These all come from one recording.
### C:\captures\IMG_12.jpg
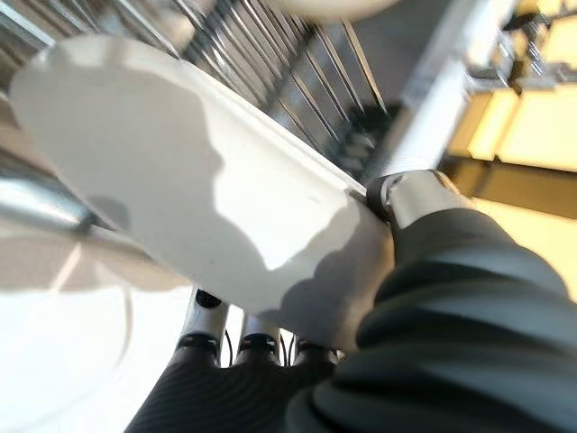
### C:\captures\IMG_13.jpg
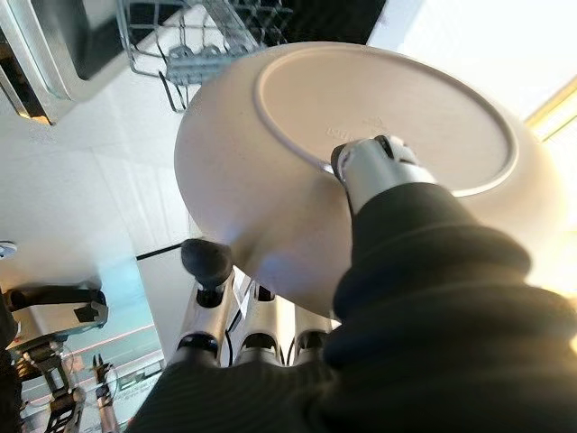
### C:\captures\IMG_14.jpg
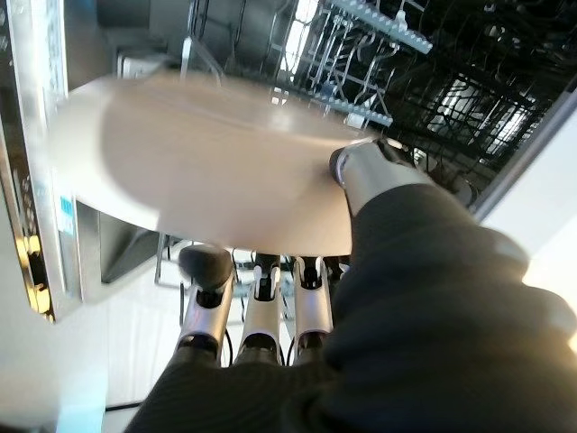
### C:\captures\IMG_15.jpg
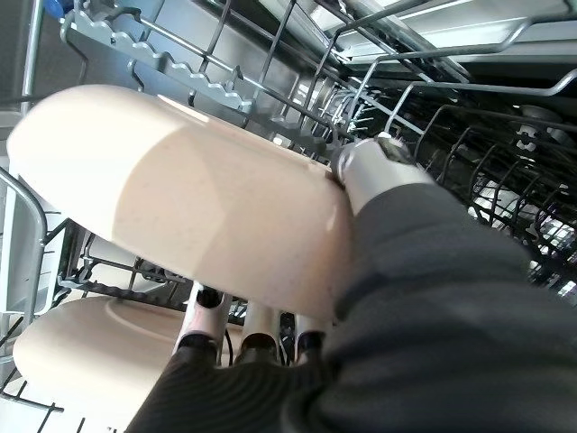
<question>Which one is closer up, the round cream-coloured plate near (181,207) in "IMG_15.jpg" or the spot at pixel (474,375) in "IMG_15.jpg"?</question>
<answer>The spot at pixel (474,375) in "IMG_15.jpg" is nearer.</answer>
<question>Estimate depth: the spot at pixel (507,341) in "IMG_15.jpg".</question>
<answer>3.9 cm or so.</answer>
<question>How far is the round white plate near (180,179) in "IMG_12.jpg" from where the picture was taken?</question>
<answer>Approximately 7.2 cm.</answer>
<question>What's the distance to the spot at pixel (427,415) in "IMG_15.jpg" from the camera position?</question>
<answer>3.9 cm from the camera.</answer>
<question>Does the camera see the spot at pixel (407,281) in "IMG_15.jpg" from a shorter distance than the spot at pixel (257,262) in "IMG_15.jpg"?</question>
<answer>yep</answer>
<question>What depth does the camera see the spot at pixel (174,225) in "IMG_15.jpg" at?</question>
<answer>7.6 cm, roughly.</answer>
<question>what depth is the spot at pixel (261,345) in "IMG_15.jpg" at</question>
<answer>The camera is 9.6 cm from the spot at pixel (261,345) in "IMG_15.jpg".</answer>
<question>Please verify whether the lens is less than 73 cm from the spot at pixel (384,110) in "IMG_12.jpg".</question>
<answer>yep</answer>
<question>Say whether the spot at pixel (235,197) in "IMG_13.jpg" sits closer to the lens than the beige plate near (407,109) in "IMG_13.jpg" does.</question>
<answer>yep</answer>
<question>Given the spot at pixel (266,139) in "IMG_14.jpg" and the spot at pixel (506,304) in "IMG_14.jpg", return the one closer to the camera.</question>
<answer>The spot at pixel (506,304) in "IMG_14.jpg", by the look of it.</answer>
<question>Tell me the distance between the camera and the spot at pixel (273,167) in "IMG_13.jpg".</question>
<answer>Roughly 10.9 cm.</answer>
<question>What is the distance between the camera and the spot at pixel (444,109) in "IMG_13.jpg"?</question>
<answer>Somewhere near 16.0 cm.</answer>
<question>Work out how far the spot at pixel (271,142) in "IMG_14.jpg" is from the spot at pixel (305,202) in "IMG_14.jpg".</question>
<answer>Roughly 2.7 cm in a straight line.</answer>
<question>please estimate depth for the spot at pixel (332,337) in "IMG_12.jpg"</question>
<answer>About 8.1 cm from the camera.</answer>
